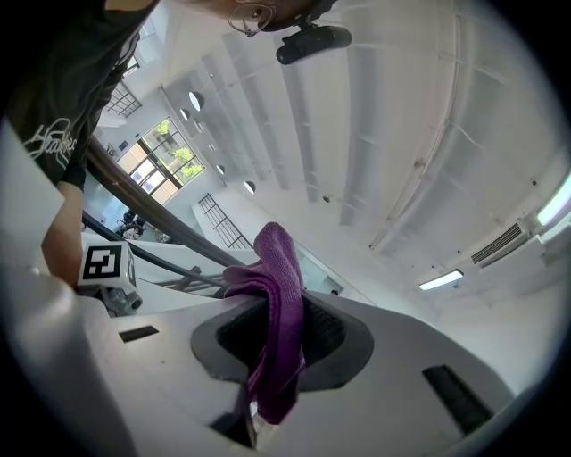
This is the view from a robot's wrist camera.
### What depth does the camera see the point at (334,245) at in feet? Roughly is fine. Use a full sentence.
The camera's distance to the point at (334,245) comes out to 15ft.

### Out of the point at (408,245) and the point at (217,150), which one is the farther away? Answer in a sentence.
Of the point at (408,245) and the point at (217,150), the one farther from the camera is the point at (217,150).

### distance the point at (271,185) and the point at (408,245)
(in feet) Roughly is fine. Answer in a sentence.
In the real scene, the point at (271,185) and the point at (408,245) are separated by 21ft, point to point.

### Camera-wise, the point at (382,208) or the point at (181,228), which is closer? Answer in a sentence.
Looking at the point at (382,208) and the point at (181,228), what sits nearer the lens is the point at (181,228).

